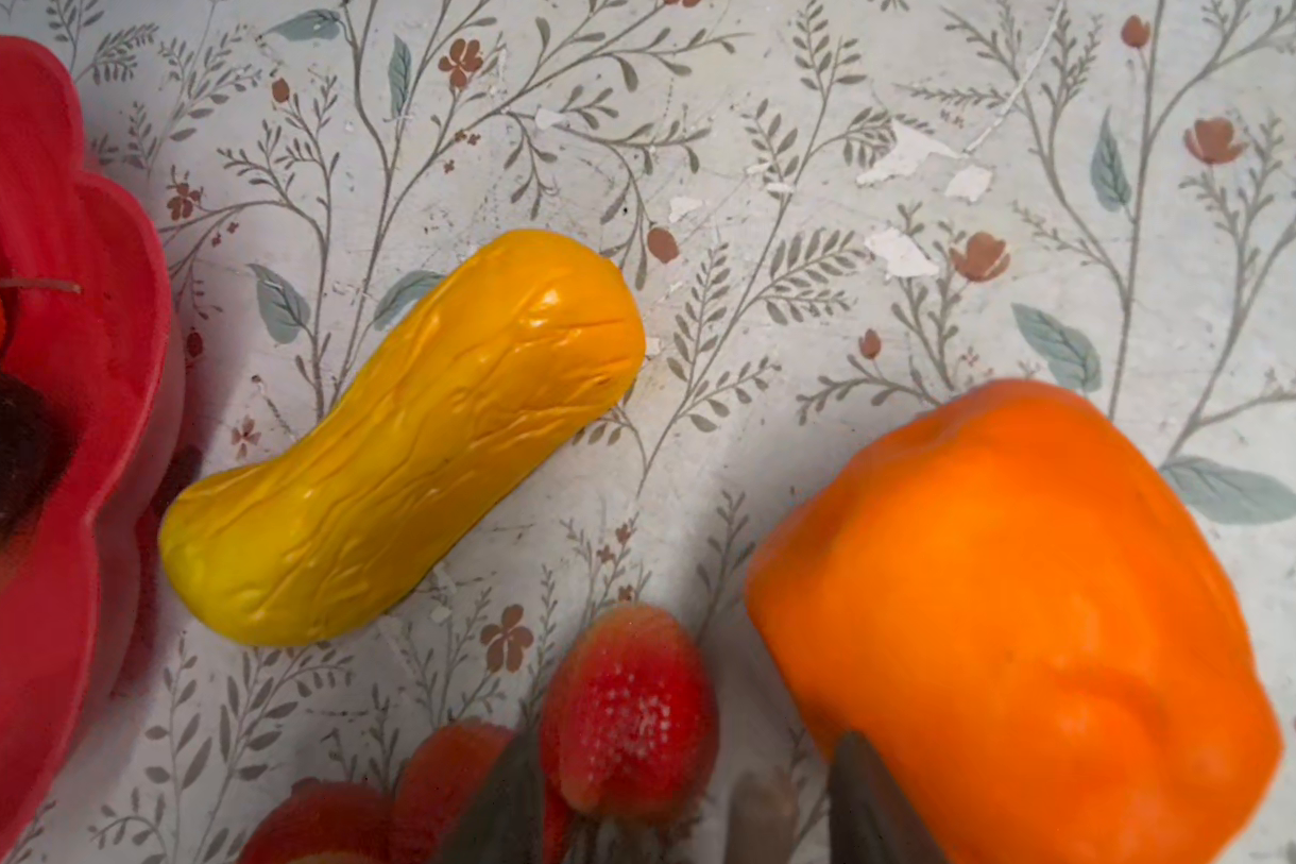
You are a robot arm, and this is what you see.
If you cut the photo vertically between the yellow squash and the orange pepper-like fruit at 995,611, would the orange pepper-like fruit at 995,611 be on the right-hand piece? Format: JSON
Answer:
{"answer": "yes"}
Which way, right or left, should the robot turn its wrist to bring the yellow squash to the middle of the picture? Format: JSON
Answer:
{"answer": "left"}
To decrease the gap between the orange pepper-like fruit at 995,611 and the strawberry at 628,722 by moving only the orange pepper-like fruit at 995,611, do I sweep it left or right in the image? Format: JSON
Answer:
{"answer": "left"}
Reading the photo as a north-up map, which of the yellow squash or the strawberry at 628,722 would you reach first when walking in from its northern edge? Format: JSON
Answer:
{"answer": "the yellow squash"}
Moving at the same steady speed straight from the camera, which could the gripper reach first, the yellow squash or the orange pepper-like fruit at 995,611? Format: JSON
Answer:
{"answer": "the orange pepper-like fruit"}
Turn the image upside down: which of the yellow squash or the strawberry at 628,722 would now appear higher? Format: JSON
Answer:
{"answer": "the strawberry"}
